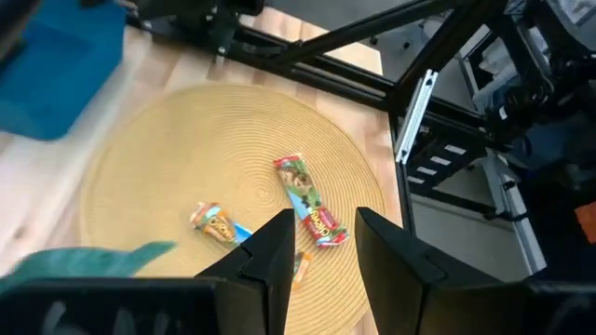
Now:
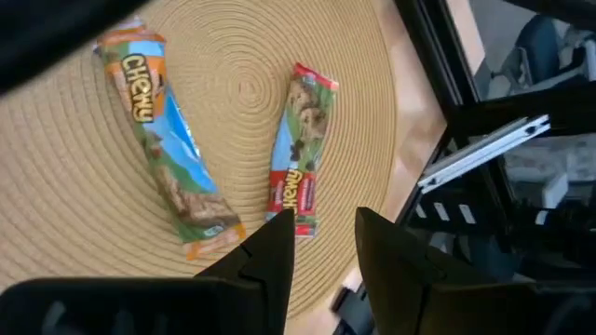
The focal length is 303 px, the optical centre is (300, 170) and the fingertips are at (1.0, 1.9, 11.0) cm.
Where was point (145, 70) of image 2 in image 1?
[219, 219]
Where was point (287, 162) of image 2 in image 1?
[305, 210]
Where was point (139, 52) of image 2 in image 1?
[212, 215]
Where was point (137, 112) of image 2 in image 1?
[227, 238]
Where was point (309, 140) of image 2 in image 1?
[307, 192]
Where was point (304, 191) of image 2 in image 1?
[324, 217]
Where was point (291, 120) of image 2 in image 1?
[292, 189]
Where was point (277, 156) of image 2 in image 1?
[299, 211]
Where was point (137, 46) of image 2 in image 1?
[210, 213]
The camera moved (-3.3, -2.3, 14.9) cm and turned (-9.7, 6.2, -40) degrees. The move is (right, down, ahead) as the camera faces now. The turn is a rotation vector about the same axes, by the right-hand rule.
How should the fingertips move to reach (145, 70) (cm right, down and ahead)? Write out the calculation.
Match in image 1: (219, 219)
Lens distortion: small
Corrected for the turn = (219, 219) rotated by (9.7, -6.2, 40) degrees = (189, 95)
Disparity in x = 189 − 145 = 44 px
Pixels from centre = 189 − 300 = -111 px
Depth = (focal length × move right − pixels from centre × move ahead) / disparity = (303 × (-3.3) − (-111) × 14.9) / 44 = (-999.9 − (-1653.9)) / 44 = 654 / 44 = 14.9 cm
Right of the camera = (x − centre x) × depth / focal length = (145 − 300) × 14.9 / 303 = -7.6 cm
Down from the camera = (y − centre y) × depth / focal length = (70 − 170) × 14.9 / 303 = -4.9 cm
Offset = (right, down, depth) − fingertips = (-7.6, -4.9, 14.9) − (1.0, 1.9, 11.0) = (-8.6, -6.8, 3.9) cm
Is that point where the fingertips would close? no
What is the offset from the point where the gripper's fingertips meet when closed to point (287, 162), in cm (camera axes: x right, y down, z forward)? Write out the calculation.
Match in image 1: (305, 210)
Lens distortion: small
Corrected for the turn = (305, 210) rotated by (9.7, -6.2, 40) degrees = (265, 145)
Disparity in x = 265 − 287 = -22 px
Pixels from centre = 265 − 300 = -35 px
Depth = (focal length × move right − pixels from centre × move ahead) / disparity = (303 × (-3.3) − (-35) × 14.9) / (-22) = (-999.9 − (-521.5)) / (-22) = -478.4 / (-22) = 21.7 cm
Right of the camera = (x − centre x) × depth / focal length = (287 − 300) × 21.7 / 303 = -0.9 cm
Down from the camera = (y − centre y) × depth / focal length = (162 − 170) × 21.7 / 303 = -0.6 cm
Offset = (right, down, depth) − fingertips = (-0.9, -0.6, 21.7) − (1.0, 1.9, 11.0) = (-1.9, -2.5, 10.7) cm
Is that point where the fingertips would close? no
